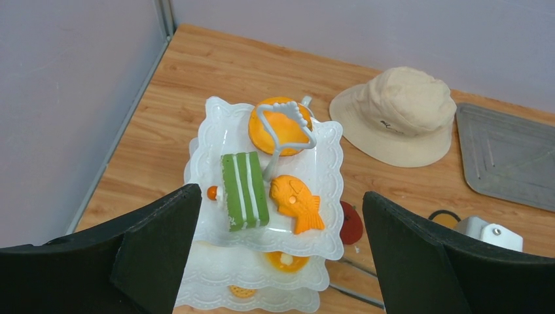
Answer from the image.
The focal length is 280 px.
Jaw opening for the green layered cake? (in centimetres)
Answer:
3 cm.
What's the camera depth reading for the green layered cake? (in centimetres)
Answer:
24 cm.
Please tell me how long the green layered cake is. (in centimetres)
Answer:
6 cm.
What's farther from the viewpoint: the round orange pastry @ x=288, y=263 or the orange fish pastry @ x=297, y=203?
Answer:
The round orange pastry.
